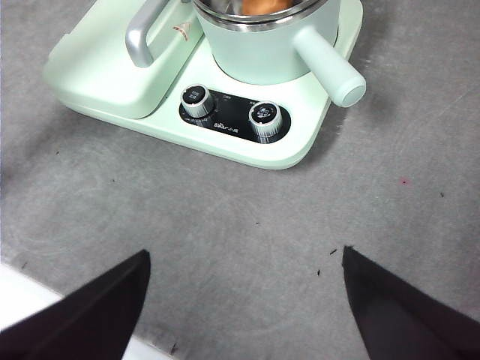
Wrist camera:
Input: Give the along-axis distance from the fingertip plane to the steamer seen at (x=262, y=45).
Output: 255 millimeters
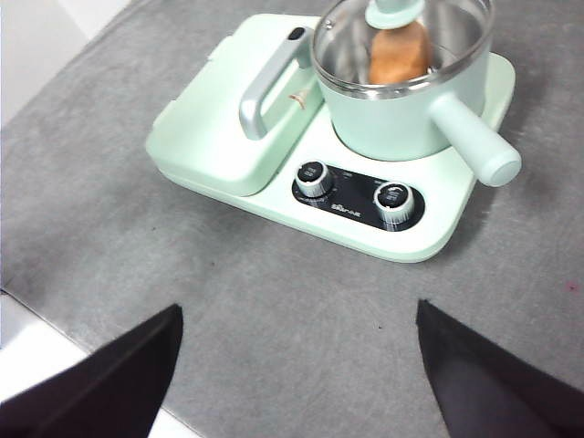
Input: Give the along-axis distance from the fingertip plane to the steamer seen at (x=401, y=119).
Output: 253 millimeters
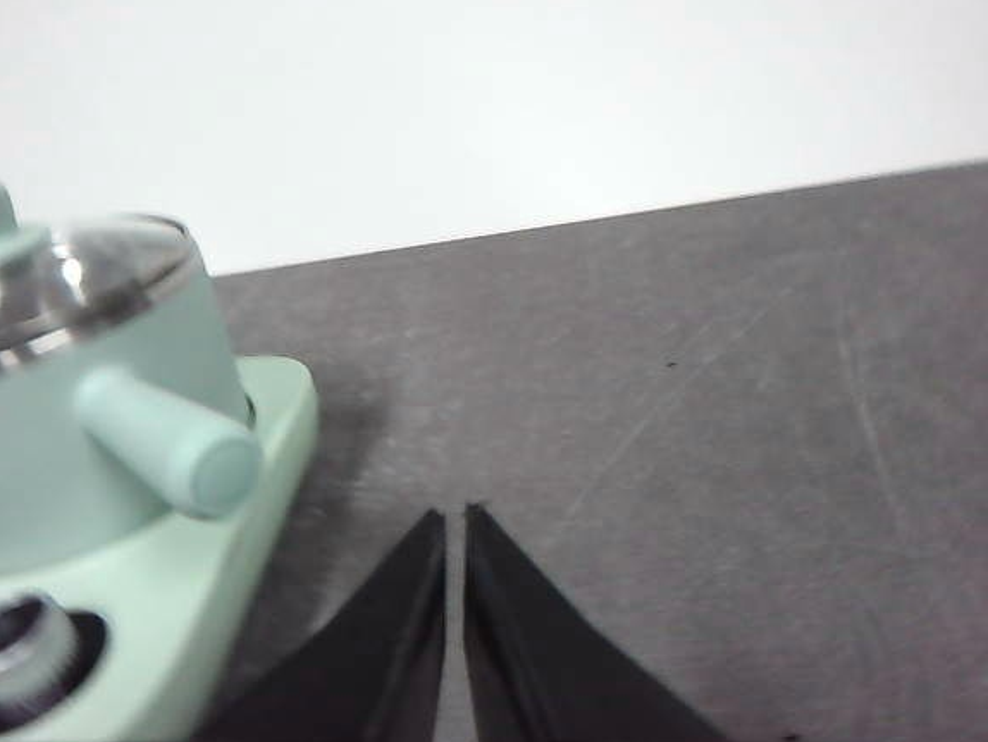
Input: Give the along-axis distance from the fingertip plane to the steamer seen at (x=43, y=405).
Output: 148 millimeters
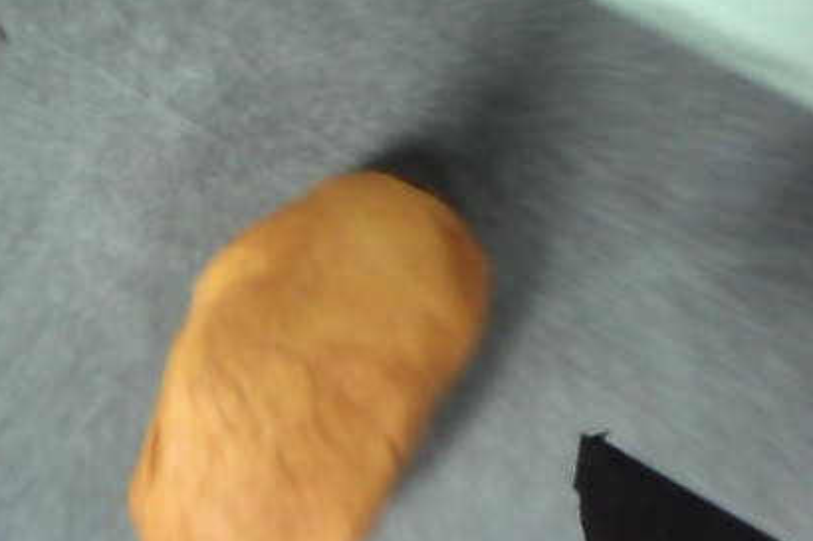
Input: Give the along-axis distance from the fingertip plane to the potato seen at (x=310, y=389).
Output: 32 millimeters
